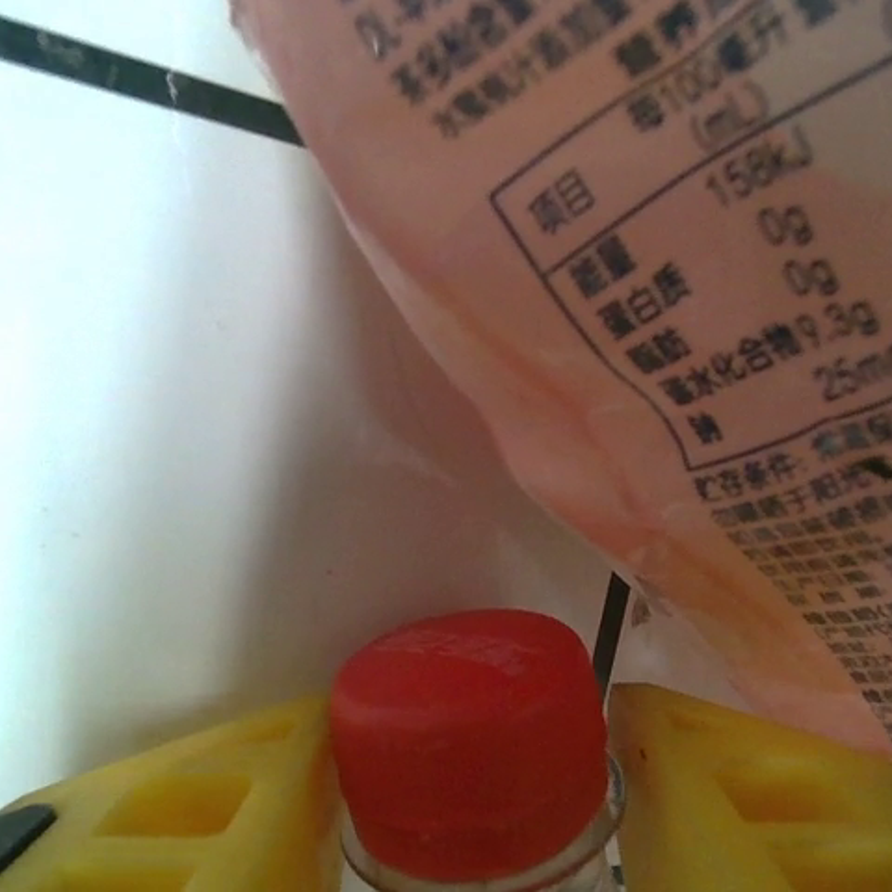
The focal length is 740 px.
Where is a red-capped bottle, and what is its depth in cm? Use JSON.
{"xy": [461, 714], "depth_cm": 7.1}
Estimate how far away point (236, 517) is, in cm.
8.7
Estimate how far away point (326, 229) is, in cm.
8.5
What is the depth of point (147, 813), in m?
0.07
